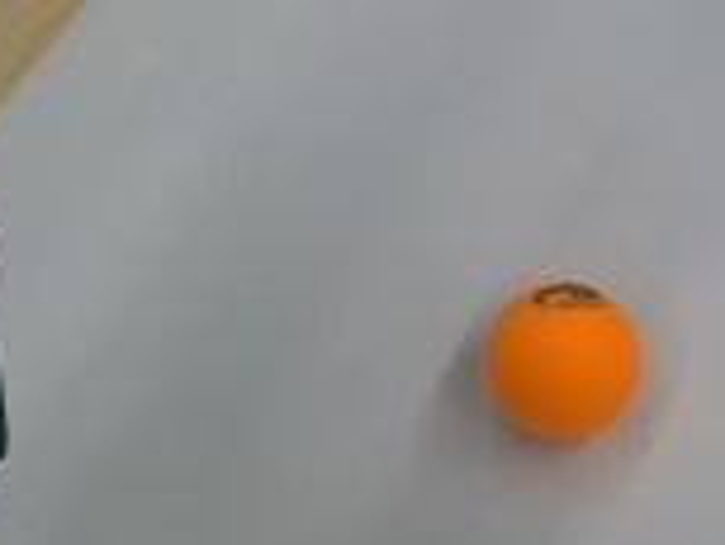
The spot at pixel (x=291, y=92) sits 36 cm from the camera.
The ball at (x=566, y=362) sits 25 cm from the camera.
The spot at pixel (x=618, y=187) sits 31 cm from the camera.
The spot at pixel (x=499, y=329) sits 26 cm from the camera.
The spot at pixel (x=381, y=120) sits 34 cm from the camera.
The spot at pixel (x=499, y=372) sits 26 cm from the camera.
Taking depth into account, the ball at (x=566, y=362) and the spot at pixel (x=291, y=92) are 15 cm apart.
